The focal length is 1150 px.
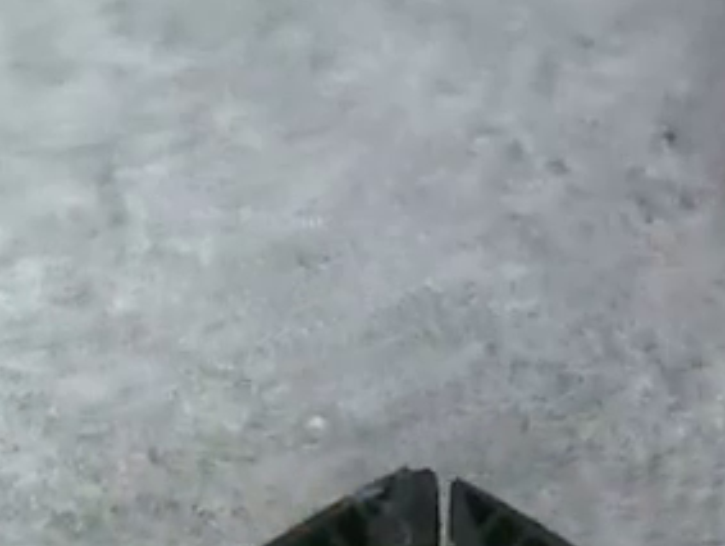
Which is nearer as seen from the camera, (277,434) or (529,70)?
(529,70)

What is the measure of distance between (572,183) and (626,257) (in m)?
0.018

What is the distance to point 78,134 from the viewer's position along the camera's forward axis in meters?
0.216

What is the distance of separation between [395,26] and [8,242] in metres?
0.082

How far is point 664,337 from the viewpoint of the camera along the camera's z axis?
215mm

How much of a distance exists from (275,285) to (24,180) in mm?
48

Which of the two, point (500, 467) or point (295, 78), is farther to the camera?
point (500, 467)

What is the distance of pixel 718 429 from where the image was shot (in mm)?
220

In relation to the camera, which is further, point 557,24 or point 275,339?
point 275,339

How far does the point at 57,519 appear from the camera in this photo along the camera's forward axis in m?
0.244

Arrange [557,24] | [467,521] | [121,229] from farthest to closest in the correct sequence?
[121,229]
[557,24]
[467,521]

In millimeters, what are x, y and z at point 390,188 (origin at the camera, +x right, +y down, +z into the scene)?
(5, -15, 212)

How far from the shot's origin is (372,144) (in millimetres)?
210

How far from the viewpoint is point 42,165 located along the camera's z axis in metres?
0.219

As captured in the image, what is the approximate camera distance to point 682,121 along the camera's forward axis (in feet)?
0.660

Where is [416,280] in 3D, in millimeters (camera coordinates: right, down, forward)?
(10, 1, 217)

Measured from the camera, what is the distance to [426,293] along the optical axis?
0.218m

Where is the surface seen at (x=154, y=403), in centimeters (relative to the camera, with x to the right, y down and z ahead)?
(-4.0, 2.6, 23.3)

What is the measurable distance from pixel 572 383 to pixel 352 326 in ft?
0.144

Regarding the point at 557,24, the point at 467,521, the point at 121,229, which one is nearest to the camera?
the point at 467,521

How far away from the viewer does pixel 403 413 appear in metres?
0.227

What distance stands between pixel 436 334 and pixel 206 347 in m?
0.044

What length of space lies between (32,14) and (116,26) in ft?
0.047
